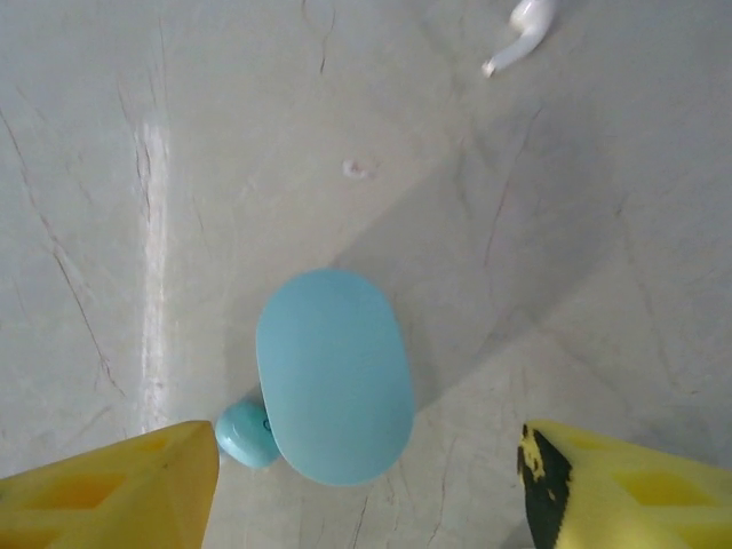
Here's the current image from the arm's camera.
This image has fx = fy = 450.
To be centred horizontally in the shot, must the teal earbud located at (246, 434) move to the right or to the left?
Answer: Right
Would the fingertips undershoot the level of the white earbud located at (520, 29) were the gripper moved 6.2 centimetres forward along its axis? Reply YES or NO.
Answer: YES
The teal earbud located at (246, 434) stays where it is. Does the white earbud located at (520, 29) need to be moved left or right to reach it?
Answer: Left
Is the teal earbud located at (246, 434) down or up from the white earbud located at (520, 29), going by the image?
Answer: Down
